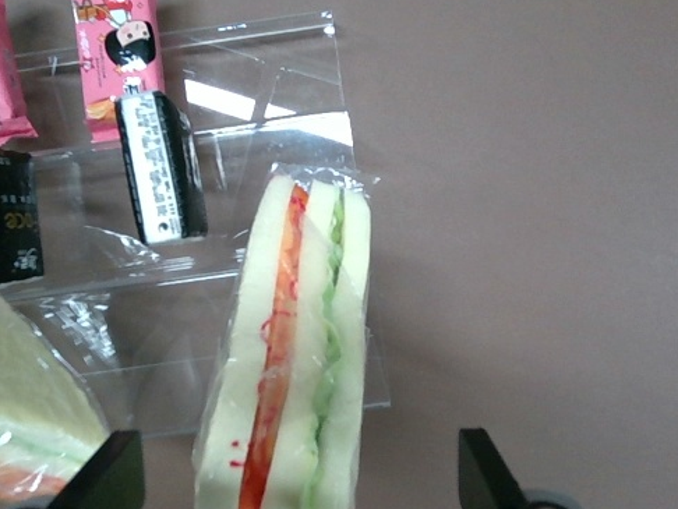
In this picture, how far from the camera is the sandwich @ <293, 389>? 0.18 meters, roughly.
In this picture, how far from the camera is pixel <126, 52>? 0.33 meters, roughly.
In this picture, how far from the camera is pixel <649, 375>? 0.41 meters, roughly.
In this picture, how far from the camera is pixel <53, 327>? 0.41 meters, roughly.
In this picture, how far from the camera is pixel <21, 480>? 0.23 meters, roughly.
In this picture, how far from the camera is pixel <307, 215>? 0.23 meters, roughly.
